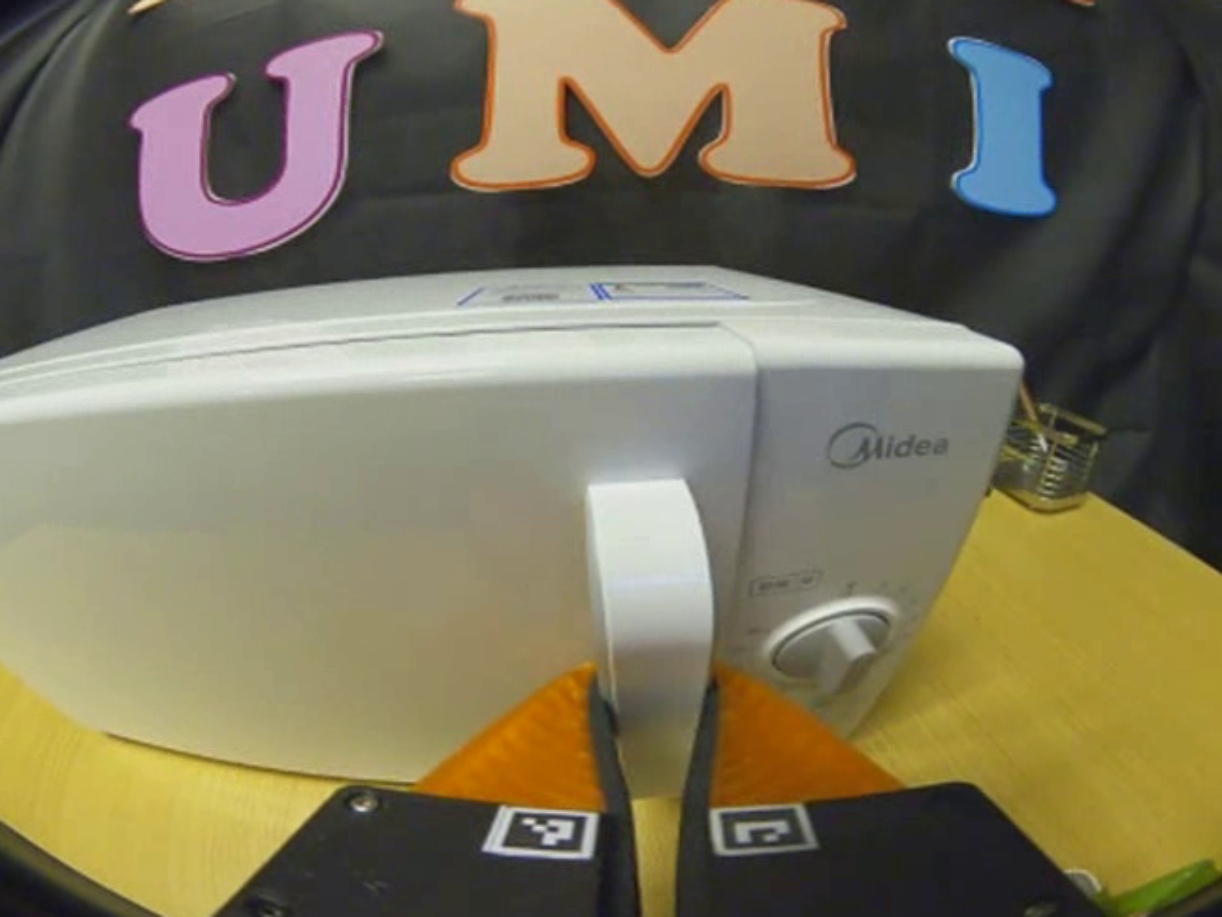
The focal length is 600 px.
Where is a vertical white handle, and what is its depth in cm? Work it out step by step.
Pixel: (650, 595)
Edge pixels: (600, 642), (714, 627)
Size in pixels = sqrt((714 - 600)**2 + (642 - 627)**2) = 115 px
True size ~ 2.3 cm
Distance = focal length * true size / size in pixels = 600 * 2.3 / 115 = 12.0 cm
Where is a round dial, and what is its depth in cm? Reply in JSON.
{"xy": [835, 643], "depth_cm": 16.6}
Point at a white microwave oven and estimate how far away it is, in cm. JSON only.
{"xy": [349, 520], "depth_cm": 13.1}
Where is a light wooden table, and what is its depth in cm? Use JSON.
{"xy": [1141, 652], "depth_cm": 29.5}
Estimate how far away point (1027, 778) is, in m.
0.221
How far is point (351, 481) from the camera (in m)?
0.126
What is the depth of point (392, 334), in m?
0.138
